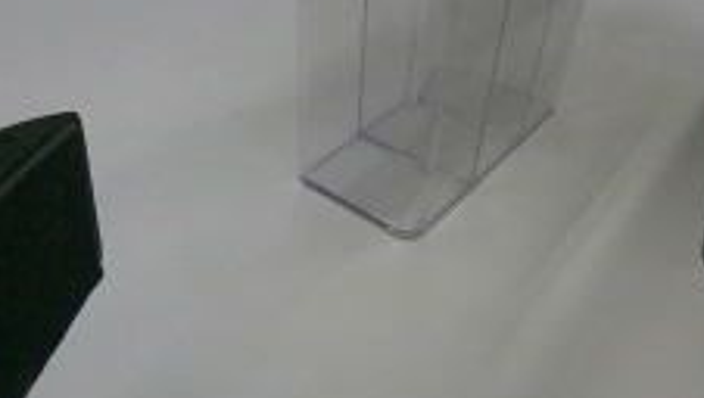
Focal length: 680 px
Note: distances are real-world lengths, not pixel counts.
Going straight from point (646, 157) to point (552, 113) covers 5.0 cm.
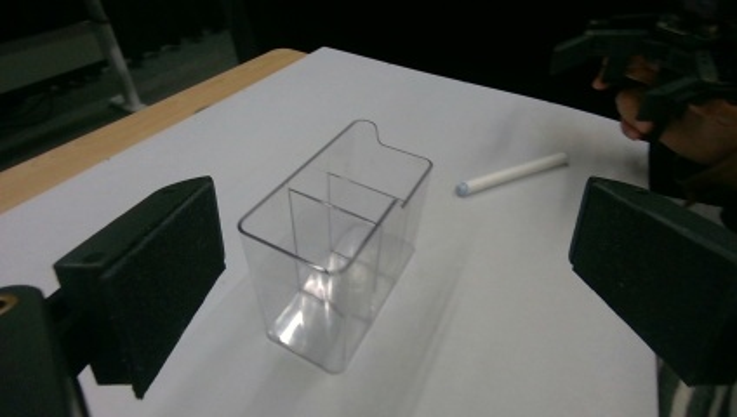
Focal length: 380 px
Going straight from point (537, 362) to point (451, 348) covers 5.7 cm.
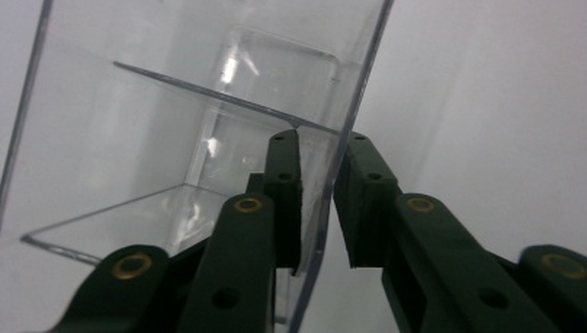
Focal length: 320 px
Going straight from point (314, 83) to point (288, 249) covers 10.4 cm.
